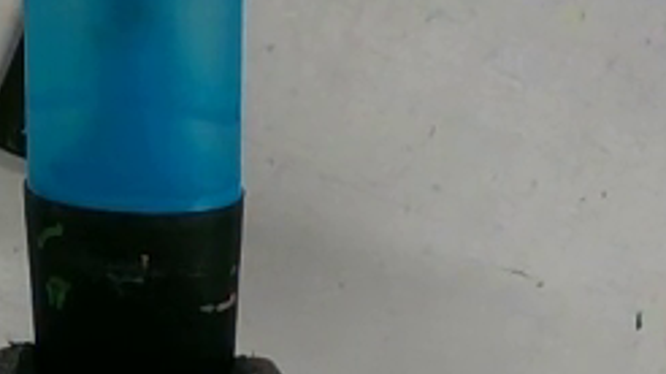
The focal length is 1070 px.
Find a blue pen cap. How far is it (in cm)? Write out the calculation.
Location: (134, 1)
Edge pixels: (28, 65), (242, 65)
Span in the image = 242 - 28 = 214 px
Physical span ≈ 2.5 cm
Distance from the camera = focal length * physical span / span in the image = 1070 * 2.5 / 214 = 12.5 cm
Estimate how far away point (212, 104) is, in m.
0.122
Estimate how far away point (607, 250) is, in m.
0.406
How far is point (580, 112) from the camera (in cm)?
37.7
